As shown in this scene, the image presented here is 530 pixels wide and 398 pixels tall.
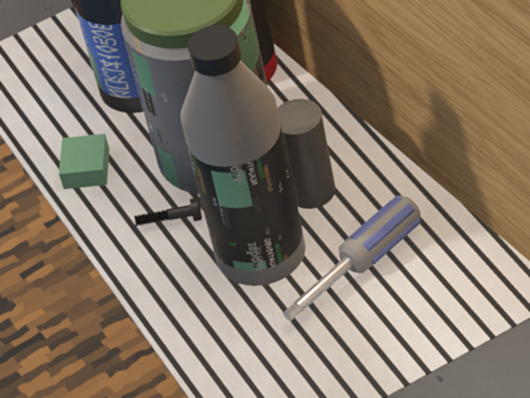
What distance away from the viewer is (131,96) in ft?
5.124

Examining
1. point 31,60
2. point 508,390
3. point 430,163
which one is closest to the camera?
point 508,390

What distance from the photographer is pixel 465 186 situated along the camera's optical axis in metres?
1.449

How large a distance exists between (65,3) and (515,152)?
44.2cm

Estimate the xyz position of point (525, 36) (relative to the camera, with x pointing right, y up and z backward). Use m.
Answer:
(0.146, 0.091, -1.268)

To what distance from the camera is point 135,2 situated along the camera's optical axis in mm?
1424

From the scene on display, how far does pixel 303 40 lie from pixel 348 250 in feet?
0.620

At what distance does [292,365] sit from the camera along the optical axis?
1.399 m

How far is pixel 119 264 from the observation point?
1.479 m

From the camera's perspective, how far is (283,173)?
139.8cm

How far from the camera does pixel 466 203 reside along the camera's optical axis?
4.799 feet

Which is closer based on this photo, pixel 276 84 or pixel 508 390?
pixel 508 390

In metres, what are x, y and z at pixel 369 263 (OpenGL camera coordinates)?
(0.066, -0.041, -1.430)

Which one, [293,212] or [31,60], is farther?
[31,60]

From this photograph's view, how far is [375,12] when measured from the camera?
142.3cm

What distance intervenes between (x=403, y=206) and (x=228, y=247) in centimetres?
11.5

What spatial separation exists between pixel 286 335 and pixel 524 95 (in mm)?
226
